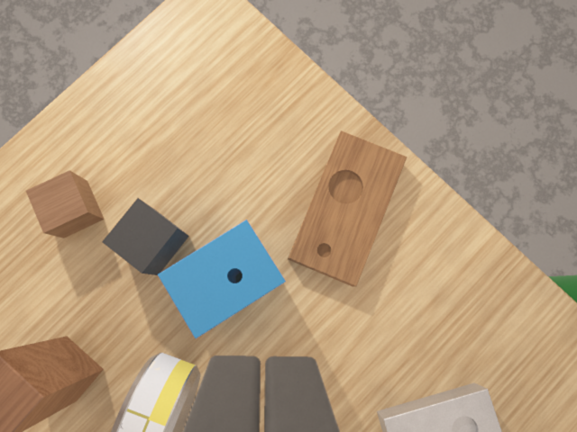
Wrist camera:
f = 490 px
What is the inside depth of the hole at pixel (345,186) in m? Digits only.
0.005
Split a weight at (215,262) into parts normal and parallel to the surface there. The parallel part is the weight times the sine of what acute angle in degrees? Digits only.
0
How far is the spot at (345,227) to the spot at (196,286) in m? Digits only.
0.128
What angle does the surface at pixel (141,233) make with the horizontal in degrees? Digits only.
0
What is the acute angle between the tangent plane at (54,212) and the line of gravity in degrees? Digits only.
90
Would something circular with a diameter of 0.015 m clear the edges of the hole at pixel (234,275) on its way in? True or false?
false
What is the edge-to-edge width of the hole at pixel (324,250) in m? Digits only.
0.011
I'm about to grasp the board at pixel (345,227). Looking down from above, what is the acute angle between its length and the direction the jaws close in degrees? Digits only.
68
